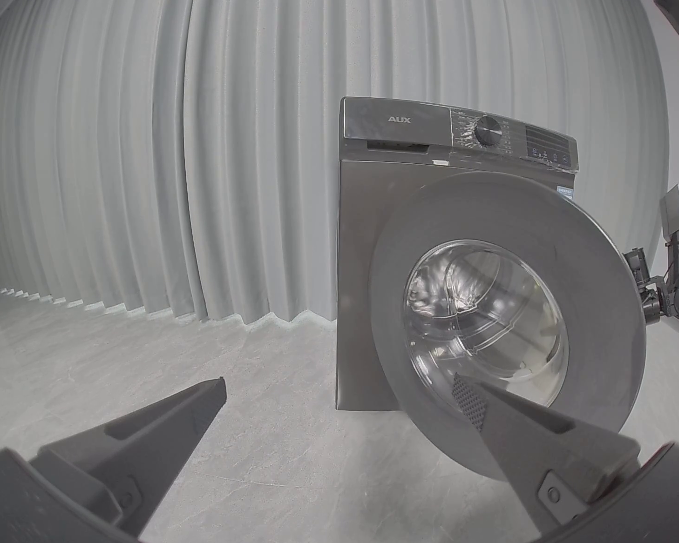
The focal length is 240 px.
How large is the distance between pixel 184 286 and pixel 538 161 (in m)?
1.422

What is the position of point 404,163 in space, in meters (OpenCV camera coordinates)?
(0.126, -0.208, 0.434)

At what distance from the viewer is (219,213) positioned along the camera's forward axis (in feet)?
3.235

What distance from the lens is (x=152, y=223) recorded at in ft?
3.126

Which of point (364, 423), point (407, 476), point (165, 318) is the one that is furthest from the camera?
point (165, 318)

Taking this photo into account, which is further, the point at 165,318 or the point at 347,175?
the point at 165,318

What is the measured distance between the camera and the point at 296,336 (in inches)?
42.42

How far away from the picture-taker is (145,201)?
3.000 feet

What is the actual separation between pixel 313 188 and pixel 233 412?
0.870 meters

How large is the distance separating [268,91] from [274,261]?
2.339 ft

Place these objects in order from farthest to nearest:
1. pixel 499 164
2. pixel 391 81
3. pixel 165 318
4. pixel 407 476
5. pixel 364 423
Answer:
1. pixel 165 318
2. pixel 391 81
3. pixel 364 423
4. pixel 407 476
5. pixel 499 164

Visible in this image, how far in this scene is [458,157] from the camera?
423mm

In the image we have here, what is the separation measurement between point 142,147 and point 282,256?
83.2 centimetres

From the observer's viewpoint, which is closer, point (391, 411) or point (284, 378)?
point (391, 411)

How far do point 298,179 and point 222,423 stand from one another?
3.064 ft

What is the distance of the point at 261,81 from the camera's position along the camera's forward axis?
2.514 feet

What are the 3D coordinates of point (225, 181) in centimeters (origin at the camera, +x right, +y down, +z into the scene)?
(-47.0, -36.9, 90.3)

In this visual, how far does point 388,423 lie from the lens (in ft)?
2.203

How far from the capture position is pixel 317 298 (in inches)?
45.08

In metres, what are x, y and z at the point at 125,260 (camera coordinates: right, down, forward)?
(-1.131, -0.044, 1.017)

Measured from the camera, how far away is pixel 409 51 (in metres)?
0.746

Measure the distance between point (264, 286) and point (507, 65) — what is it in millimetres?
1551

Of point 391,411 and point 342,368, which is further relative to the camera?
point 391,411
